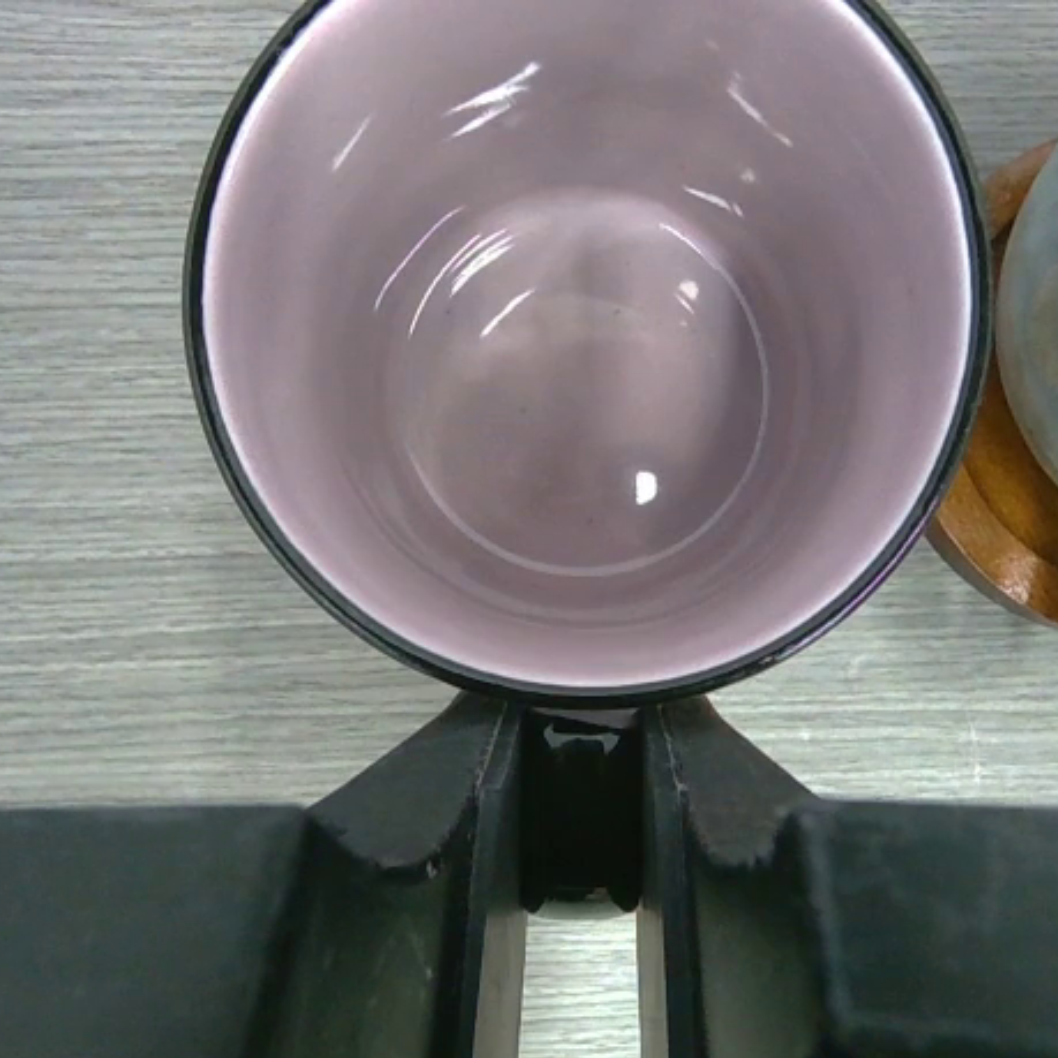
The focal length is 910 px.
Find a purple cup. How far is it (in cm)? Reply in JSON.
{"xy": [586, 305], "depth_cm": 15.6}
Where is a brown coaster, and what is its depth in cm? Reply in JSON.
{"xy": [1008, 529], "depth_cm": 18.5}
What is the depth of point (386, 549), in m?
0.12
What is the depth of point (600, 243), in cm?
15.0
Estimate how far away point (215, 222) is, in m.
0.10
